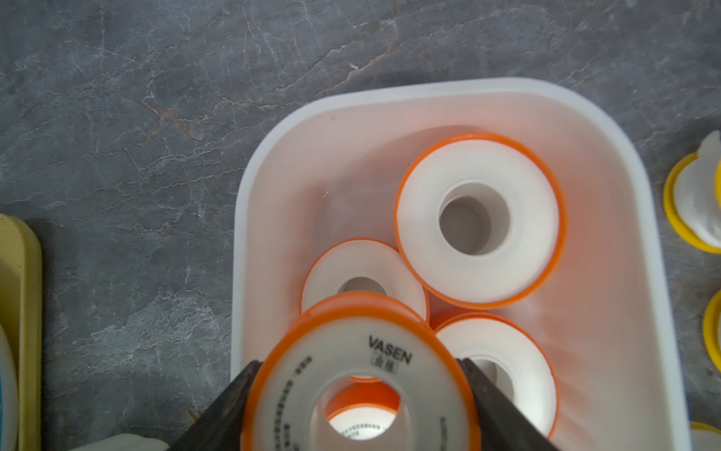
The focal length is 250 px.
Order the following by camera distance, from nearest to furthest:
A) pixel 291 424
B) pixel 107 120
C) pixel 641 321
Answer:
pixel 291 424 → pixel 641 321 → pixel 107 120

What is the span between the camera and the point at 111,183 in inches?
7.73

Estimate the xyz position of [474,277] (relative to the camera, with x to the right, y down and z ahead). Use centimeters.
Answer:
(5.0, 2.0, 10.9)

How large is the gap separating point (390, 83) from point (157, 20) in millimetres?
200

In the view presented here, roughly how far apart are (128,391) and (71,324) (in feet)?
0.222

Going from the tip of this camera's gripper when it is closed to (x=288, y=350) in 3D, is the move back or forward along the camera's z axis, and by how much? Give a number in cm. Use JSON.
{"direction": "back", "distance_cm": 2.0}

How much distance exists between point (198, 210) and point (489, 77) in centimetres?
22.4

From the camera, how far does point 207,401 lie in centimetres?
17.1

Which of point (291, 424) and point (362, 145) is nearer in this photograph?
point (291, 424)

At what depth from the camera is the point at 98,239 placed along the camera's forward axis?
7.59 inches

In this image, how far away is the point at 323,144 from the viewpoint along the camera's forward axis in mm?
127

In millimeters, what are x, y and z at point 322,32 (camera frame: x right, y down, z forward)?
(-27, -137, 188)

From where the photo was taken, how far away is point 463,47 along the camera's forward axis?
0.174 meters

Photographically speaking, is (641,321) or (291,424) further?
(641,321)

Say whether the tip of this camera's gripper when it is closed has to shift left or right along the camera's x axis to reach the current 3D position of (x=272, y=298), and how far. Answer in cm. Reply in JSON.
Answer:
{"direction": "left", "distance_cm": 4.2}

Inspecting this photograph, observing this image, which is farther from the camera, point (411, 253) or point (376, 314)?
point (411, 253)

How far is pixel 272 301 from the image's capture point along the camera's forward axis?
12.1 centimetres

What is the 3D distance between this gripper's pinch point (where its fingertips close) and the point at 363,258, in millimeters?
53

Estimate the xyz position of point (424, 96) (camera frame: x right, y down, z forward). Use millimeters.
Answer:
(28, -53, 108)

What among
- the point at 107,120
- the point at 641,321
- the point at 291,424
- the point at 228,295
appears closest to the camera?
the point at 291,424

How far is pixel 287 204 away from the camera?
13.7 cm

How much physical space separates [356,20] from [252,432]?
22.8cm

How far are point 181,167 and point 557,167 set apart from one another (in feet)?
0.778

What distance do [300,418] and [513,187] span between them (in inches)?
4.63

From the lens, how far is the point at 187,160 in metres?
0.191

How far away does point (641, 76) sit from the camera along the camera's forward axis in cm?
15.9

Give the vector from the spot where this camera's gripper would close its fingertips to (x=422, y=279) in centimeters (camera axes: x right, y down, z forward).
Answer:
(2.8, -2.9, 1.6)
